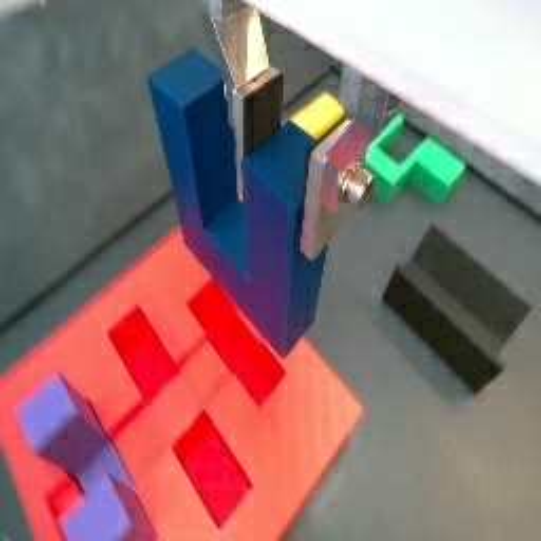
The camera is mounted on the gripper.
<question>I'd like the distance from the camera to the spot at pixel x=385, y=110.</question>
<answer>Somewhere near 4.0 inches.</answer>
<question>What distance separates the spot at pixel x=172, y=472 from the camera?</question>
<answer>Close to 10.1 inches.</answer>
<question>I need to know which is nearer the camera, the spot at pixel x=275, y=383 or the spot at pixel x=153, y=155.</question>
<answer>It's the spot at pixel x=275, y=383.</answer>
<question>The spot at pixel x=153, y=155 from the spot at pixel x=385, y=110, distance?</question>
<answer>approx 15.4 inches</answer>
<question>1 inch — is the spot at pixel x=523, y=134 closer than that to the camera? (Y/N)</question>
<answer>N</answer>
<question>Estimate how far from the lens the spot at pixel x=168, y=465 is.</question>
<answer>Around 10.2 inches.</answer>
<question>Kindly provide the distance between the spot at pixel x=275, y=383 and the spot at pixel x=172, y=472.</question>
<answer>I get 4.0 inches.</answer>
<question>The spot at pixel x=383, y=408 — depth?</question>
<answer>Estimated at 13.1 inches.</answer>
